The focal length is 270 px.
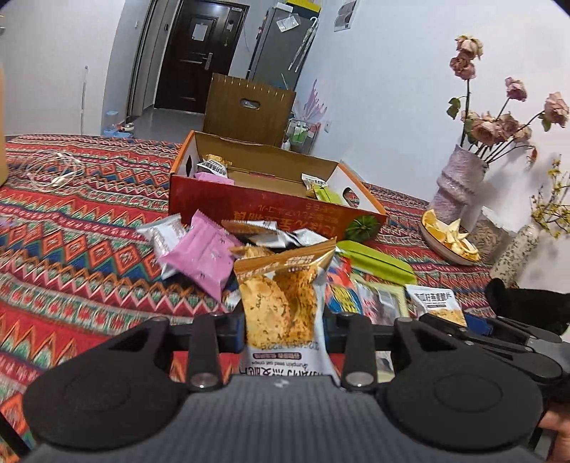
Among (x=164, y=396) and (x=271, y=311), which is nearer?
(x=164, y=396)

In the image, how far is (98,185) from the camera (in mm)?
351

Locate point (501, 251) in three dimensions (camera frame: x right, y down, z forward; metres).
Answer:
(0.577, 0.037, 0.528)

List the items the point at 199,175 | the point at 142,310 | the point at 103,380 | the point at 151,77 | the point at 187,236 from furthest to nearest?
the point at 151,77, the point at 199,175, the point at 187,236, the point at 142,310, the point at 103,380

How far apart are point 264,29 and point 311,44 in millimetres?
550

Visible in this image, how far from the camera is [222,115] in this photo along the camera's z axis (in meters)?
1.076

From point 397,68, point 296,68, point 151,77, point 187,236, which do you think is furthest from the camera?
point 151,77

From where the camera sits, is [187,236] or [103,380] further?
[187,236]

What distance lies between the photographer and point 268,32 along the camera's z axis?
2.254 meters

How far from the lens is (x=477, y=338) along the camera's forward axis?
5.76 inches

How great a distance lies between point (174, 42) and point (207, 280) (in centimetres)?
475.2

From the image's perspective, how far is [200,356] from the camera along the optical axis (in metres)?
0.070

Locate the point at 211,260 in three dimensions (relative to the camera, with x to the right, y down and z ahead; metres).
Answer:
(-0.075, 0.024, 0.268)

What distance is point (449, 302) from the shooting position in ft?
0.741

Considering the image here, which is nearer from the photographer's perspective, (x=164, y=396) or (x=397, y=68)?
(x=164, y=396)

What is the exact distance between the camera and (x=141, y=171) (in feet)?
1.409

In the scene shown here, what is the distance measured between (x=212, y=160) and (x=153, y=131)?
304.1 centimetres

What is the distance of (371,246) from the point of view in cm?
45.3

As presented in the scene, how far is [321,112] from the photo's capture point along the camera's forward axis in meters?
1.989

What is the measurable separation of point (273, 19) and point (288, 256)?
311.9 centimetres

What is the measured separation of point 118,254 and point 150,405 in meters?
0.266

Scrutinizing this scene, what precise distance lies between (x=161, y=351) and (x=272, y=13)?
3.187m

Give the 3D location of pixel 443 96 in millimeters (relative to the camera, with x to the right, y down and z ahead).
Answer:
(668, -586, 849)
